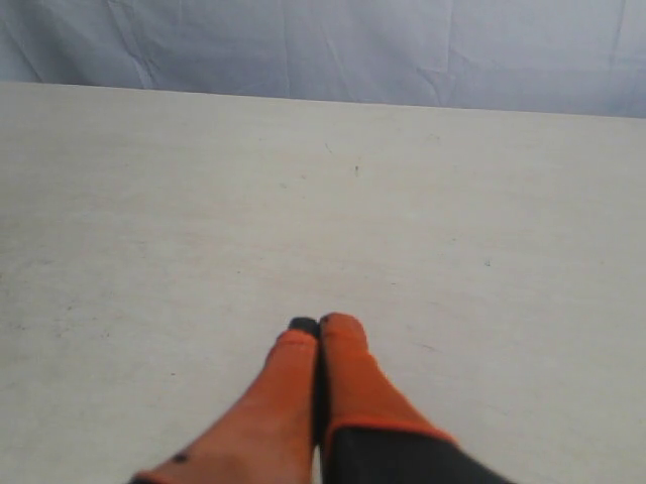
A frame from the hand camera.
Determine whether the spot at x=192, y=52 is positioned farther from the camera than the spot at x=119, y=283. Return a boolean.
True
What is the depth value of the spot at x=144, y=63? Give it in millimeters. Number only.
812
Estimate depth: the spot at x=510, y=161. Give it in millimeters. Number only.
513
